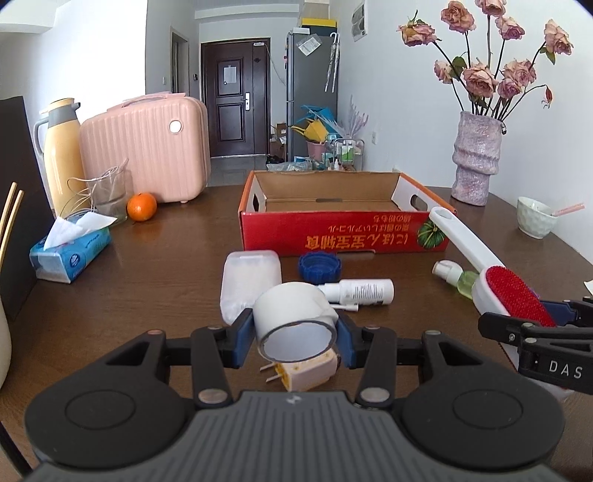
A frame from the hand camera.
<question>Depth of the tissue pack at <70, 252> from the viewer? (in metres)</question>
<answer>The camera is 0.322 metres from the tissue pack at <70, 252>.</answer>
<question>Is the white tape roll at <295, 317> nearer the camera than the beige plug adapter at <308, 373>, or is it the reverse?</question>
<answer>That would be the white tape roll.</answer>
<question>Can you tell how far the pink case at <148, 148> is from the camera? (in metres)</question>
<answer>Around 0.505 metres.</answer>
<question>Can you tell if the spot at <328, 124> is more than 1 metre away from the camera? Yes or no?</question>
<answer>Yes</answer>
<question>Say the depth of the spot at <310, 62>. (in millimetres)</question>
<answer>About 2563 millimetres.</answer>
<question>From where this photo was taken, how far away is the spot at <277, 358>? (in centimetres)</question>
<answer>Close to 13.8 centimetres.</answer>
